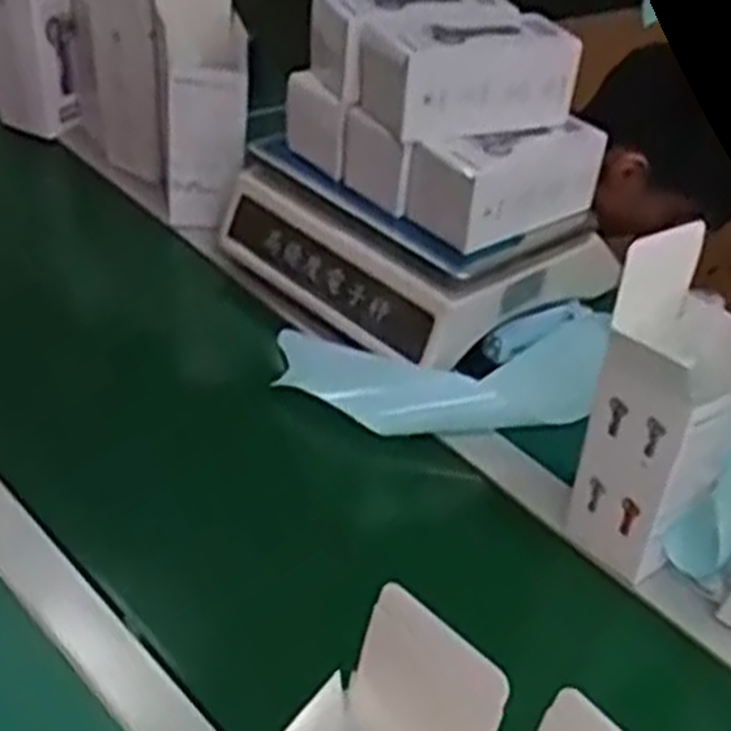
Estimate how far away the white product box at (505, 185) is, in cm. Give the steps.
Edge pixels: (406, 204), (600, 169)
Physical size: about 17.0 cm
Apparent size = sqrt((600 - 406)^2 + (204 - 169)^2) = 197 px
Focal length: about 1040 px
Depth = focal length * physical size / apparent size = 1040 * 17.0 / 197 = 89.7 cm
